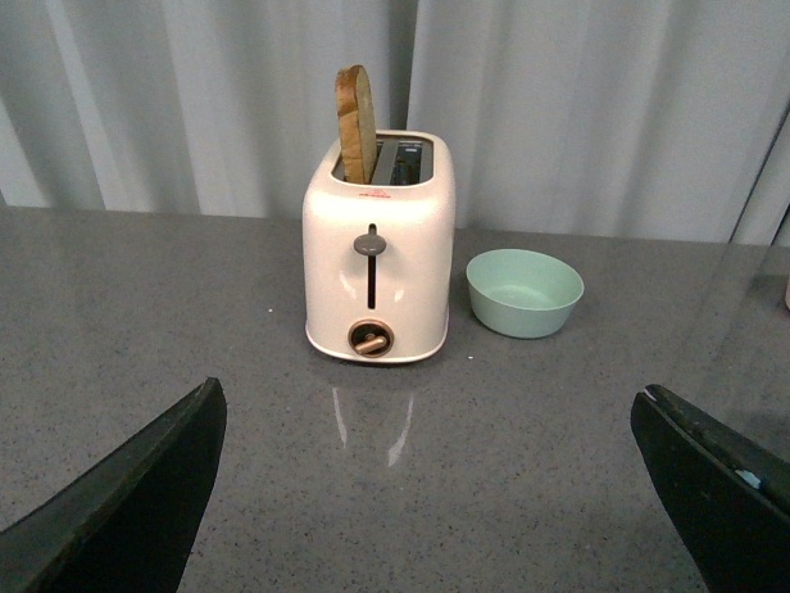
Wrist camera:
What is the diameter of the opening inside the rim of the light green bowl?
5 inches
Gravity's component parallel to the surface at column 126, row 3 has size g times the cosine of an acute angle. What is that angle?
8 deg
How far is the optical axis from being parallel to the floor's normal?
58 deg
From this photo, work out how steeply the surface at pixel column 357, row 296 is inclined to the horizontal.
90 deg
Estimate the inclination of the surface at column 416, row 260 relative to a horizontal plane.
90 deg
